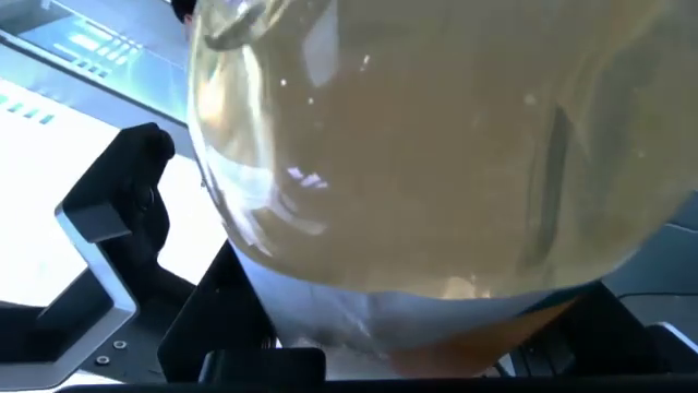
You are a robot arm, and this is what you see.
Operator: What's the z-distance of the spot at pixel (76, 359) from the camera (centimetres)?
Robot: The depth is 18.3 centimetres.
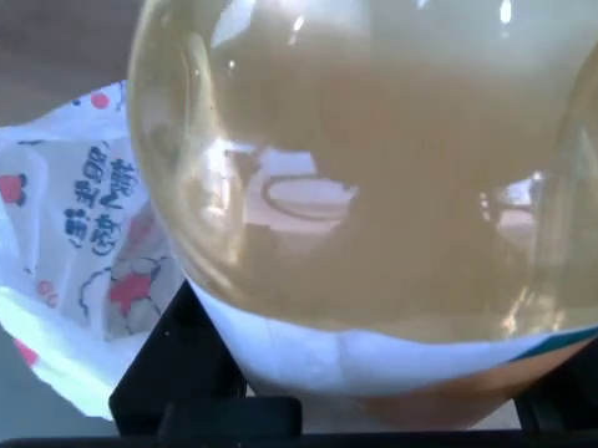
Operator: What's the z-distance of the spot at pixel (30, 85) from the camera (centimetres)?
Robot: The depth is 61.8 centimetres.
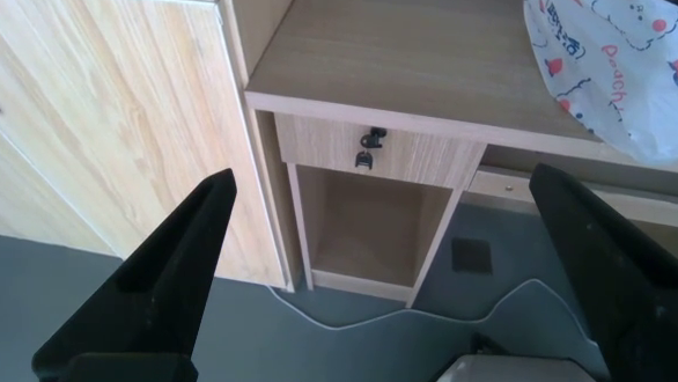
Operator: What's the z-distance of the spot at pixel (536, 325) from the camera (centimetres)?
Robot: The depth is 103.2 centimetres.
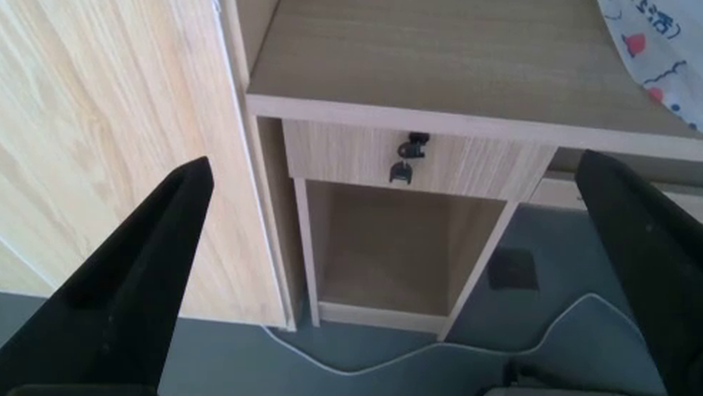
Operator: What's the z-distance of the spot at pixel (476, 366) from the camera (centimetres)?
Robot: The depth is 103.7 centimetres.
